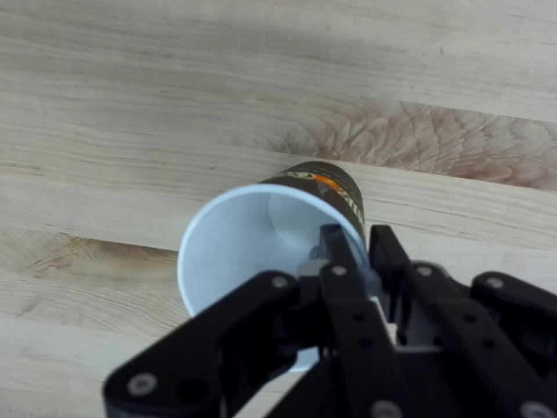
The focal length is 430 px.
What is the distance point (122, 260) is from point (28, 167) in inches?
3.50

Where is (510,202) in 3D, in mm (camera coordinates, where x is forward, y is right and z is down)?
(276, 151, -4)

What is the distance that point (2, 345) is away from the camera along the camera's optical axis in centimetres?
36.1

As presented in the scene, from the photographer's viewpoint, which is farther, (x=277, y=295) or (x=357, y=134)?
(x=357, y=134)

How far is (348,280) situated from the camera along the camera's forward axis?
0.402 feet

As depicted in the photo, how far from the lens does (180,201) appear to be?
0.292 meters

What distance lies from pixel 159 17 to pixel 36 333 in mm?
272

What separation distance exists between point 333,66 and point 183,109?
9.5 centimetres

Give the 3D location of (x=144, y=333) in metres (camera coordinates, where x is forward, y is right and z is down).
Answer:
(0.345, -0.109, 0.101)

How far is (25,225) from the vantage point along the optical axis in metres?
0.308

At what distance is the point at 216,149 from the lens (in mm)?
274

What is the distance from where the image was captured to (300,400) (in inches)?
3.25

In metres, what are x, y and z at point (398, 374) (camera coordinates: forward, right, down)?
(0.077, 0.022, 0.030)

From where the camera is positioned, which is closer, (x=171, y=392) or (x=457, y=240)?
(x=171, y=392)

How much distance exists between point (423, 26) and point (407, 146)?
6.8 centimetres

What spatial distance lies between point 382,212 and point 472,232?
0.207 feet

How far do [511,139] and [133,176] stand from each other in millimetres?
242

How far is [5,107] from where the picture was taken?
0.890 feet

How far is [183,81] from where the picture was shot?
0.257m

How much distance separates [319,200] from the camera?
16.4cm

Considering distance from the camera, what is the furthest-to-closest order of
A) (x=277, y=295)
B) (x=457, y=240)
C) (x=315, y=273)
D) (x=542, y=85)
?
(x=457, y=240)
(x=542, y=85)
(x=315, y=273)
(x=277, y=295)

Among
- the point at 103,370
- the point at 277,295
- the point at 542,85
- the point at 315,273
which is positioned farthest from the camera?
the point at 103,370

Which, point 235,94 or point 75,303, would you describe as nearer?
point 235,94
